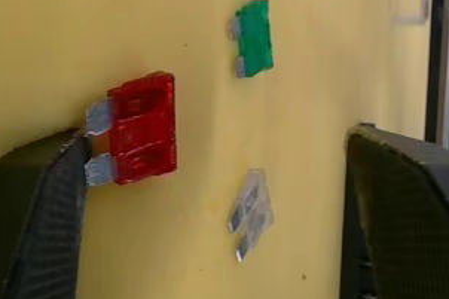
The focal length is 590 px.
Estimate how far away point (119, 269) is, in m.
0.104
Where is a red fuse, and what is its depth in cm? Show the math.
Pixel: (136, 113)
Endpoints: (128, 81), (131, 181)
Size in pixels = √((131 - 128)² + (181 - 81)²) = 100 px
True size ≈ 1.7 cm
Distance = focal length × true size / size in pixels = 590 × 1.7 / 100 = 10.0 cm
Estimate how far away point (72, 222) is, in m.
0.078
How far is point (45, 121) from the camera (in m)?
0.089
